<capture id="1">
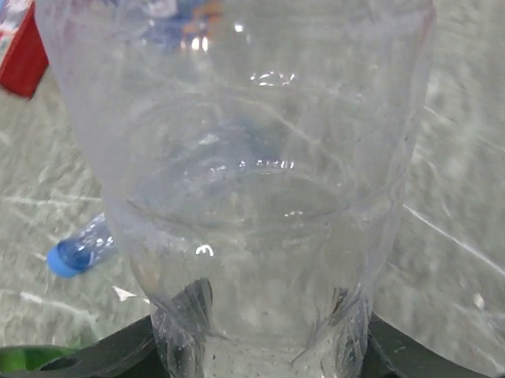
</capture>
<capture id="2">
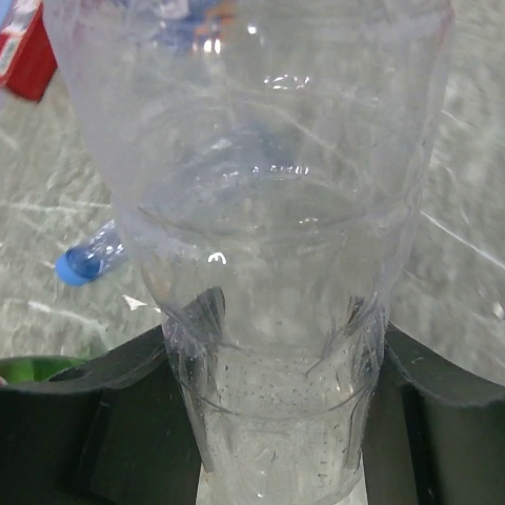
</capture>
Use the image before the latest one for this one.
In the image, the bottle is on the left.
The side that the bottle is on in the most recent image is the left.
